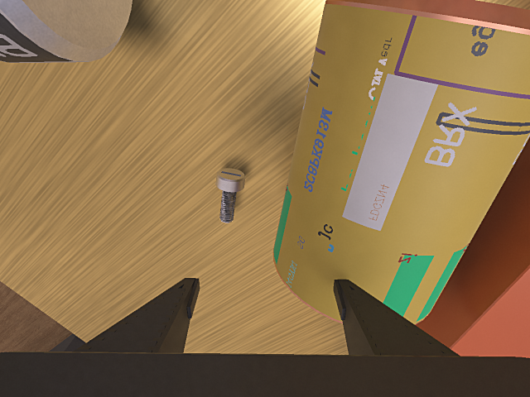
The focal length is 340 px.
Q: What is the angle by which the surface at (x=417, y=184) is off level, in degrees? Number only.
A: 1
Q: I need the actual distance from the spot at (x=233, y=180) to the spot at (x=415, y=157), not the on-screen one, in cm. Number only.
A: 9.7
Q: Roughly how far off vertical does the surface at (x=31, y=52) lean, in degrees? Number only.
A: 27
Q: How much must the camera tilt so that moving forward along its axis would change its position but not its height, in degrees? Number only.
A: 61
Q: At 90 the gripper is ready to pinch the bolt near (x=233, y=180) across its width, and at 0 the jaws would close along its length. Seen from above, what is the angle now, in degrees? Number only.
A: 82
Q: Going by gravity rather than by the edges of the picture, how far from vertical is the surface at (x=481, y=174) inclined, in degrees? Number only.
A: 63
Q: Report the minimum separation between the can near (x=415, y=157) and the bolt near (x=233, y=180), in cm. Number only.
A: 2.8
